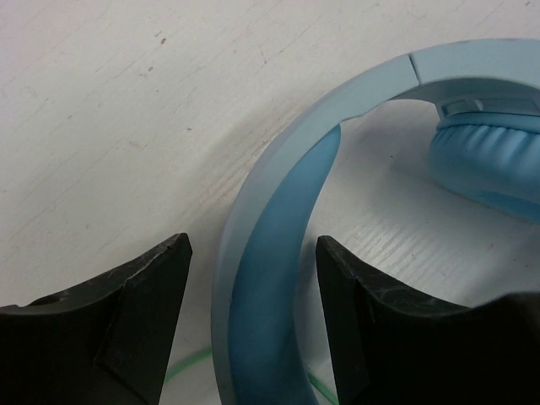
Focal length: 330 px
Q1. in the photo, which way should the gripper shift sideways to get in line with the headphones?
A1. Right.

Q2. If the robot picked up the headphones and carried it over to the padded earcup, would it move up or down in the image?
A2. Down.

Q3. Does the gripper have to shift right to be in line with the padded earcup, which stays put?
A3. Yep.

Q4. Does a forward translation of 0.02 metres carry the gripper's fingertips past the point level with the headphones?
A4. Yep.

